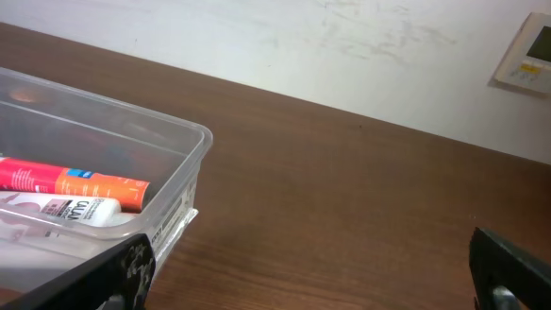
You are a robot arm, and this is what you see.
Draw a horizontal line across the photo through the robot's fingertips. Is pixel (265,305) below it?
yes
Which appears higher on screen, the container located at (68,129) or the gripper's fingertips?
the container located at (68,129)
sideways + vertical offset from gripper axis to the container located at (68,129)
left 21.7 centimeters; down 3.8 centimeters
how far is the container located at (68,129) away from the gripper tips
29.0 centimeters
